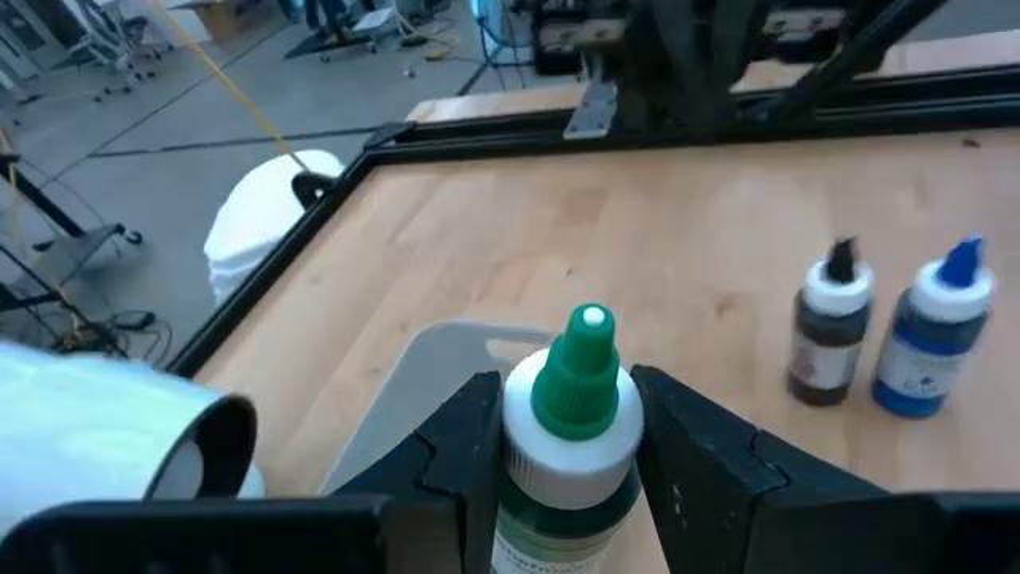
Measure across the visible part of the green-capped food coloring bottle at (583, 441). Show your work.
Actual size ≈ 2.3 cm
Edge pixels: (503, 436), (637, 445)
Size in the image = √((637 − 503)² + (445 − 436)²) = 134 px
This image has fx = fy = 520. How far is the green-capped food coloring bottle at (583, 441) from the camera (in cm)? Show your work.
Depth = focal length × actual size ÷ size in the image = 520 × 2.3 ÷ 134 = 8.9 cm
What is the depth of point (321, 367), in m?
0.461
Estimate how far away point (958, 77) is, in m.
0.456
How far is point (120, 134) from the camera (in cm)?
462.0
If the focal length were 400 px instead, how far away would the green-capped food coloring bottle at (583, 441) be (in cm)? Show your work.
Depth = focal length × actual size ÷ size in the image = 400 × 2.3 ÷ 134 = 6.9 cm
